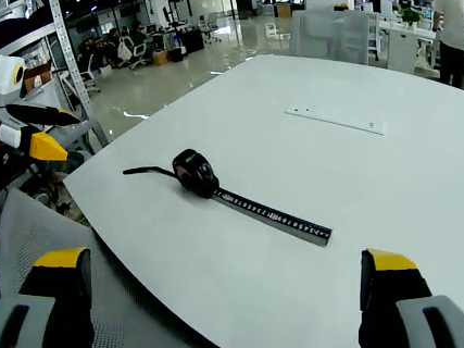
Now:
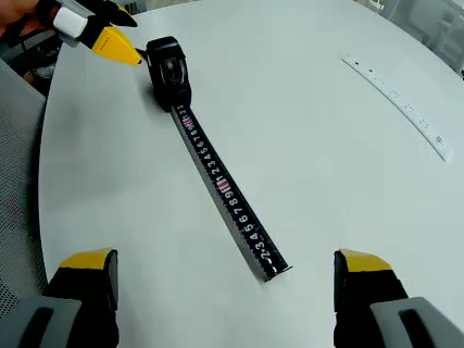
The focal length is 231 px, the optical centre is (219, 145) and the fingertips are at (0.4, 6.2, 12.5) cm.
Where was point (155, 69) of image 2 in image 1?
[193, 174]
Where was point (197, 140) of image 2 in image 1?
[242, 204]
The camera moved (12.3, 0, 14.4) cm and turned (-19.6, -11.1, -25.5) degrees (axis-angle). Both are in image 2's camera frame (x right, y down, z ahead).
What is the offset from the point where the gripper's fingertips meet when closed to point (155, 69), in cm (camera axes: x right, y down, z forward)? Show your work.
Same point in image 1: (193, 174)
Lens distortion: small
Corrected for the turn = (193, 174) rotated by (19.6, 11.1, 25.5) degrees = (244, 92)
Disparity in x = 244 − 155 = 89 px
Pixels from centre = 244 − 219 = 25 px
Depth = (focal length × move right − pixels from centre × move ahead) / disparity = (231 × 12.3 − 25 × 14.4) / 89 = (2841.3 − 360) / 89 = 2481.3 / 89 = 27.9 cm
Right of the camera ≈ -8.1 cm
Down from the camera ≈ -9.8 cm
Offset = (right, down, depth) − fingertips = (-8.1, -9.8, 27.9) − (0.4, 6.2, 12.5) = (-8.5, -16.0, 15.4) cm
If I closed now, would that point be between the fingertips? no
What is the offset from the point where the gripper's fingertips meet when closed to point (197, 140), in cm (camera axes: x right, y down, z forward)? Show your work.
Same point in image 1: (242, 204)
Lens distortion: small
Corrected for the turn = (242, 204) rotated by (19.6, 11.1, 25.5) degrees = (275, 141)
Disparity in x = 275 − 197 = 78 px
Pixels from centre = 275 − 219 = 56 px
Depth = (focal length × move right − pixels from centre × move ahead) / disparity = (231 × 12.3 − 56 × 14.4) / 78 = (2841.3 − 806.4) / 78 = 2034.9 / 78 = 26.1 cm
Right of the camera = (x − centre x) × depth / focal length = (197 − 219) × 26.1 / 231 = -2.5 cm
Down from the camera = (y − centre y) × depth / focal length = (140 − 145) × 26.1 / 231 = -0.6 cm
Offset = (right, down, depth) − fingertips = (-2.5, -0.6, 26.1) − (0.4, 6.2, 12.5) = (-2.9, -6.8, 13.6) cm
If I closed now, would that point be between the fingertips? no
